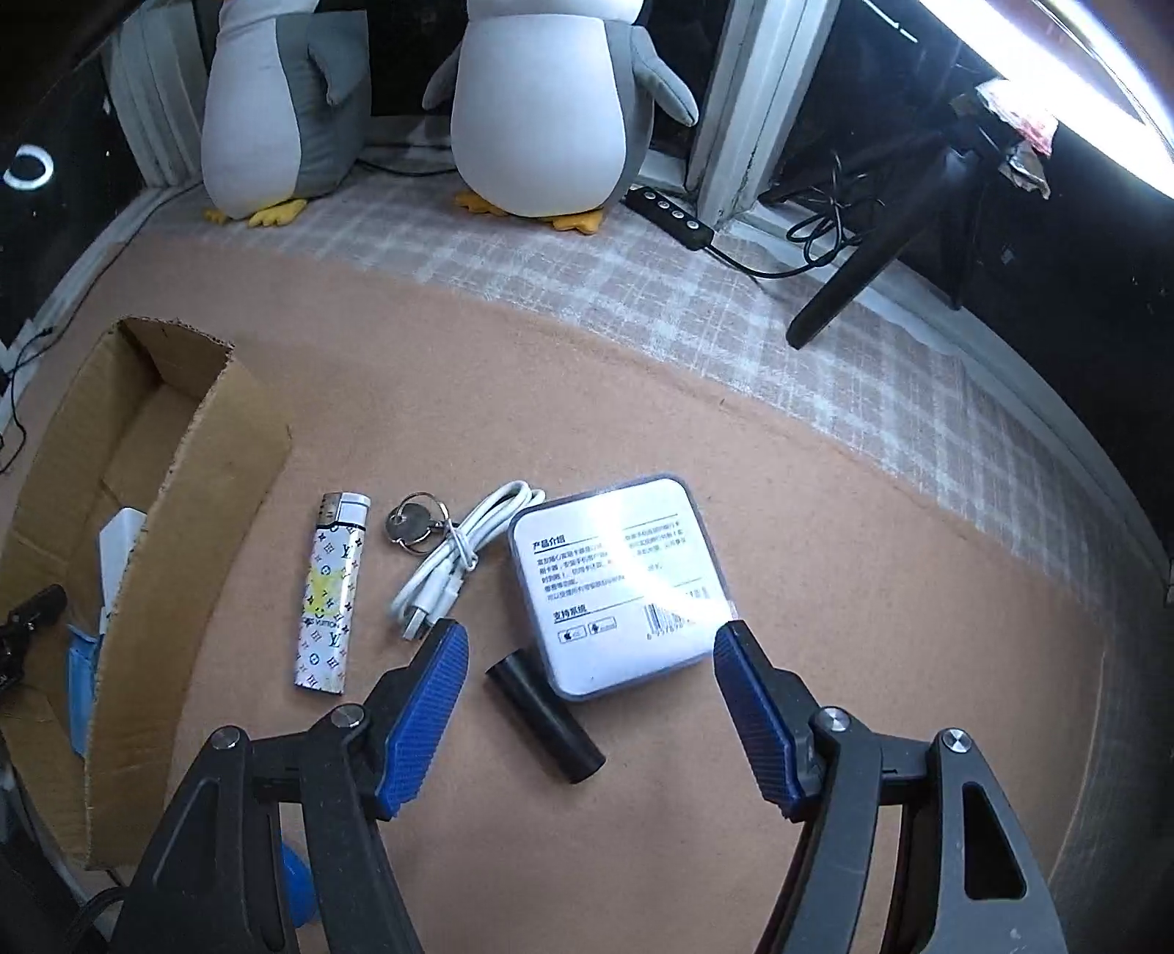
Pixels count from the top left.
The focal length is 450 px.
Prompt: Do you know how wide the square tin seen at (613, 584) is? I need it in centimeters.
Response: The square tin seen at (613, 584) is approximately 6.8 centimeters in width.

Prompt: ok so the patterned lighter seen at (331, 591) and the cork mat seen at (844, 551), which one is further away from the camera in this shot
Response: Between the patterned lighter seen at (331, 591) and the cork mat seen at (844, 551), the one lying at greater depth is the cork mat.

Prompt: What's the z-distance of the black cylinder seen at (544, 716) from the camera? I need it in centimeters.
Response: The depth of the black cylinder seen at (544, 716) is 14.1 centimeters.

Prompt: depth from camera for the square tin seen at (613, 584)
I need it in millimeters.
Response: From the lens, the square tin seen at (613, 584) is about 150 millimeters away.

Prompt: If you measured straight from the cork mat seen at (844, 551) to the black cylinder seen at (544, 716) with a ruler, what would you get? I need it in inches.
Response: As the crow flies, the cork mat seen at (844, 551) to the black cylinder seen at (544, 716) is 6.0 inches.

